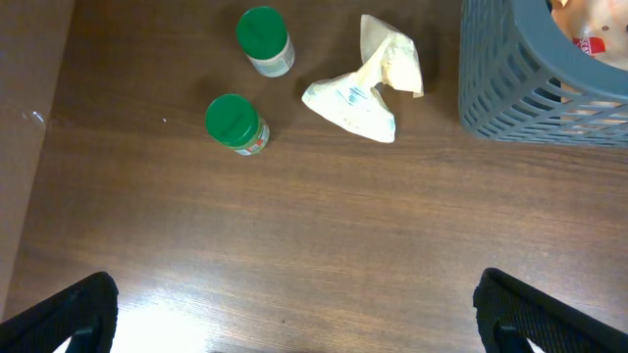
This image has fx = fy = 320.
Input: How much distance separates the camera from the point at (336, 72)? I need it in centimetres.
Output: 48.9 cm from the camera.
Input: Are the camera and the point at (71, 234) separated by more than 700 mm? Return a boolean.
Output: false
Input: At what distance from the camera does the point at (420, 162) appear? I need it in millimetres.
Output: About 454 mm from the camera.
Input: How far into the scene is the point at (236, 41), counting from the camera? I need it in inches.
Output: Roughly 20.5 in.
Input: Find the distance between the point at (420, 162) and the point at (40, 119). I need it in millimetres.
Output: Somewhere around 625 mm.
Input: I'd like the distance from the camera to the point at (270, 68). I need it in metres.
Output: I'd estimate 0.467 m.
